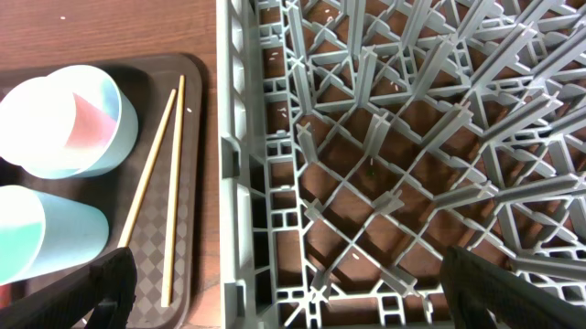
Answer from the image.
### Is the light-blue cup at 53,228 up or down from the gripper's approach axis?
down

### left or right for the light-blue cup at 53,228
left

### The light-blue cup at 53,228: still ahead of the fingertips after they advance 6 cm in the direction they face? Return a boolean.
true

